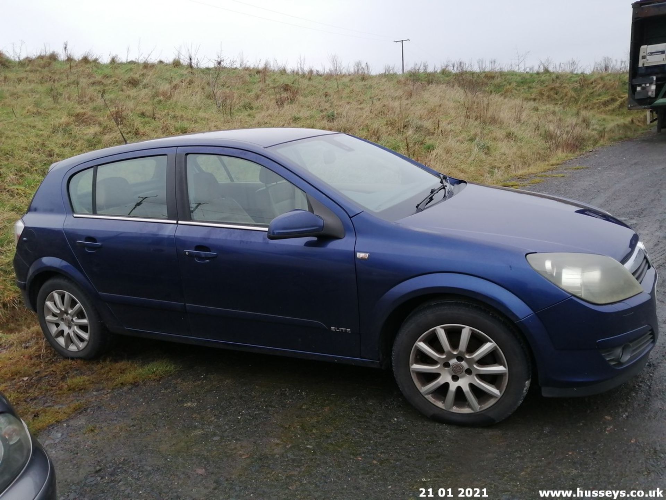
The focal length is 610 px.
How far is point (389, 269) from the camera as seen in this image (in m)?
3.24

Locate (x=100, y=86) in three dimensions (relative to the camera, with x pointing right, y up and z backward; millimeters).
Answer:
(-6143, 4317, -16062)

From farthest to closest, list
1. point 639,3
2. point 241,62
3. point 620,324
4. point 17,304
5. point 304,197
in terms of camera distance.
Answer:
point 241,62 > point 639,3 > point 17,304 > point 304,197 > point 620,324

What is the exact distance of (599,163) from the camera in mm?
11766

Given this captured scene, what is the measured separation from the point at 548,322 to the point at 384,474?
1.08 metres

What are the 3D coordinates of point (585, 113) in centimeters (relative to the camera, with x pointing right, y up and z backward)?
(832, 449, -1998)

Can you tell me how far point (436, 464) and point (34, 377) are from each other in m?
3.07

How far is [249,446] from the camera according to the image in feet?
10.6

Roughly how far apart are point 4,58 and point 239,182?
18.1 m

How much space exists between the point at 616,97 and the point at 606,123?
4444mm

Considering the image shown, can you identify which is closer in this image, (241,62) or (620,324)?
(620,324)

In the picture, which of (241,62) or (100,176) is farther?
(241,62)

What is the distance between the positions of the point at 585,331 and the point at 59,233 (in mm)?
3541

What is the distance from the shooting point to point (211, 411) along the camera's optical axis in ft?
12.0

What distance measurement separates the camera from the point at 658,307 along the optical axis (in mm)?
4402

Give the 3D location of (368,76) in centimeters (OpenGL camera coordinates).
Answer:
(142, 689, -2409)

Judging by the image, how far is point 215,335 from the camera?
12.9 ft

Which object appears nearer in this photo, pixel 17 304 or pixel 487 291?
pixel 487 291

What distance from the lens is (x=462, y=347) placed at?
3113 millimetres

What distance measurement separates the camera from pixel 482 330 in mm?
3066

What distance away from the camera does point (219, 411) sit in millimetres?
3635

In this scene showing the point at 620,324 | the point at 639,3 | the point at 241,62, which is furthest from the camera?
the point at 241,62

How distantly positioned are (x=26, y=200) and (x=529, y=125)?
491 inches
